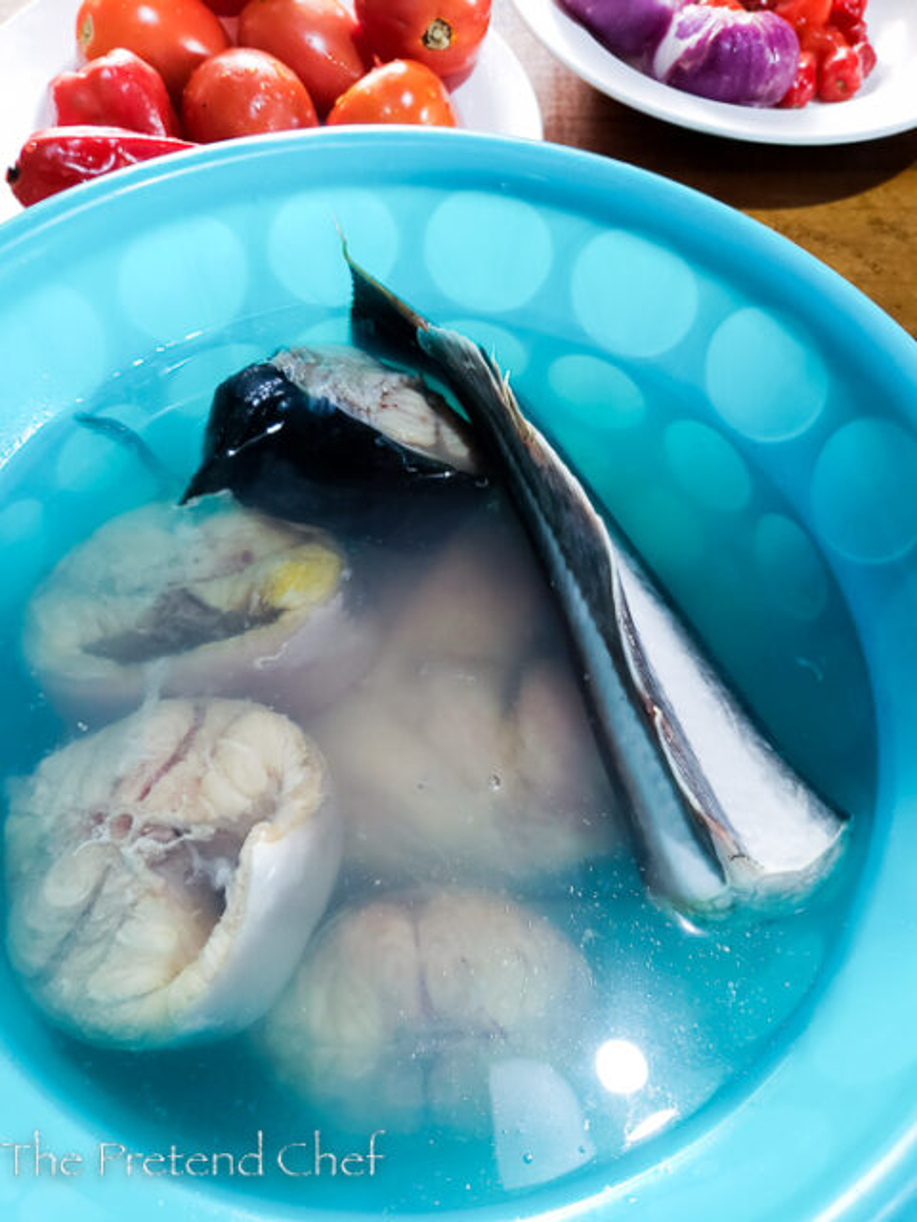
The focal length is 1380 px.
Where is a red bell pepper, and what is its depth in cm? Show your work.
Position in the image: (115, 96)
Edge pixels: (50, 86), (170, 104)
Size in the image = √((170 - 50)² + (104 - 86)²) = 121 px
Actual size ≈ 5.1 cm
Depth = focal length × actual size / size in the image = 1380 × 5.1 / 121 = 58.2 cm
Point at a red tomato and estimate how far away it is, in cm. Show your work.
Position in the image: (243, 98)
Edge pixels: (182, 100), (308, 94)
Size in the image = √((308 - 182)² + (100 - 94)²) = 126 px
Actual size ≈ 5.3 cm
Depth = focal length × actual size / size in the image = 1380 × 5.3 / 126 = 58.0 cm
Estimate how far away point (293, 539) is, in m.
0.460
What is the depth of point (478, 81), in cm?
62.5
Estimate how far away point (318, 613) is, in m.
0.435
